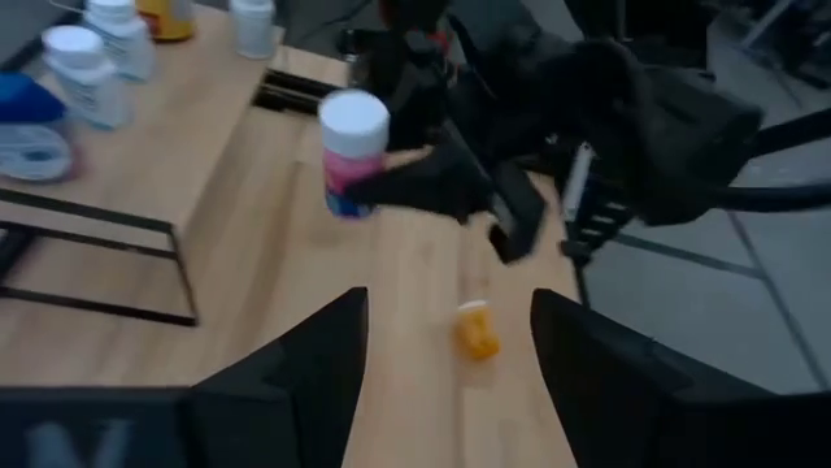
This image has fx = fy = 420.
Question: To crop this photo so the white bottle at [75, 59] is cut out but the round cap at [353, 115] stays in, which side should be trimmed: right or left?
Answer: left

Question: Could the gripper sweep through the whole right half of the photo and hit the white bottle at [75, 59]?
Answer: no

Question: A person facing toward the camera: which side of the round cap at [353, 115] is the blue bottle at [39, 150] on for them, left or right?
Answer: right

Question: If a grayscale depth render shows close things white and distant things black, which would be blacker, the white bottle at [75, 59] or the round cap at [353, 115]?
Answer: the white bottle

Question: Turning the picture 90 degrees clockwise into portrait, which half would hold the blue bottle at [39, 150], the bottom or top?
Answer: top

